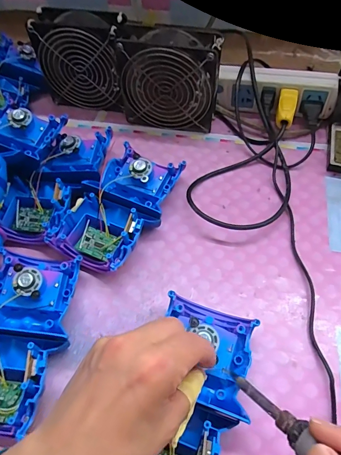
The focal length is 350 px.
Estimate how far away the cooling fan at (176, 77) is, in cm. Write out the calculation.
Edge pixels: (169, 26), (169, 128)
Actual size ~ 13.1 cm
Size in the image = 128 - 26 = 102 px
Distance from the camera = focal length * actual size / size in the image = 350 * 13.1 / 102 = 45.0 cm
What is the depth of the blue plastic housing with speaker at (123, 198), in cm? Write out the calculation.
Edge pixels: (170, 163), (91, 270)
Actual size ~ 14.8 cm
Size in the image = sqrt((170 - 91)**2 + (270 - 163)**2) = 133 px
Distance from the camera = focal length * actual size / size in the image = 350 * 14.8 / 133 = 38.9 cm
